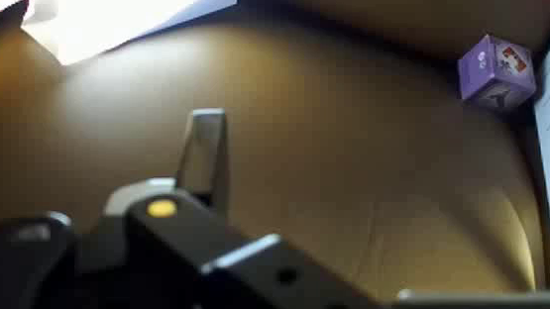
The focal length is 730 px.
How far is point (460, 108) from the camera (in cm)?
83.6
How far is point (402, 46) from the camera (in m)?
0.87
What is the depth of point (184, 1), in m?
0.74
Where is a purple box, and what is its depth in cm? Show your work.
Pixel: (497, 68)
Edges: (459, 61), (535, 87)
Size in the image = √((535 − 459)² + (87 − 61)²) = 80 px
Physical size ≈ 9.3 cm
Distance = focal length × physical size ÷ size in the image = 730 × 9.3 ÷ 80 = 84.9 cm
